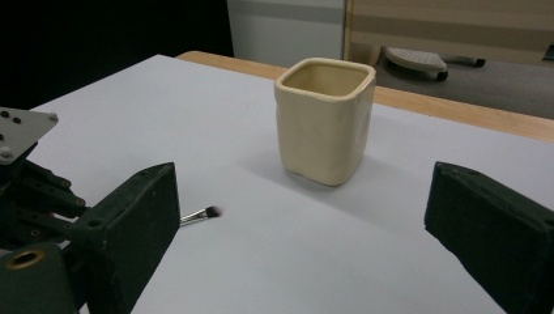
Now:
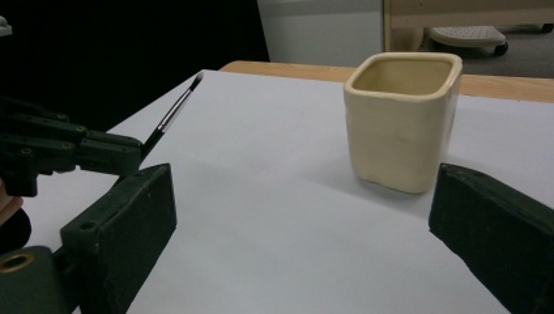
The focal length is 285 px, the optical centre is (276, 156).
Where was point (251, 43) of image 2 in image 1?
[217, 37]
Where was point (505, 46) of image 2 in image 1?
[445, 73]
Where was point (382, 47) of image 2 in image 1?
[341, 59]
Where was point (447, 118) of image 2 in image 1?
[358, 120]
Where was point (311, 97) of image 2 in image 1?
[258, 93]
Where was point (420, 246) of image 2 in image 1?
[326, 230]
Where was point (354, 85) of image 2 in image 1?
[284, 83]
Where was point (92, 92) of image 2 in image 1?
[33, 62]
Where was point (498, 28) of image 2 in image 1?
[441, 56]
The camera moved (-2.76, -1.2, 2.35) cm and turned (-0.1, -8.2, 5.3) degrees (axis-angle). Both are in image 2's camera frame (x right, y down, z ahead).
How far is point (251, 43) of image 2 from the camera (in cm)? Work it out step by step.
In image 1: (217, 37)
Lens distortion: small
Without the rotation = (217, 37) rotated by (0.1, 8.2, -5.3) degrees = (248, 43)
Parallax in x = 248 - 251 = -3 px, too small to triangulate
Estimated depth ≈ 161.7 cm
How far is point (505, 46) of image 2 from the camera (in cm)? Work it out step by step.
In image 1: (445, 73)
Lens distortion: small
Without the rotation = (445, 73) rotated by (0.1, 8.2, -5.3) degrees = (496, 45)
Parallax in x = 496 - 505 = -9 px, too small to triangulate
Estimated depth ≈ 150.8 cm
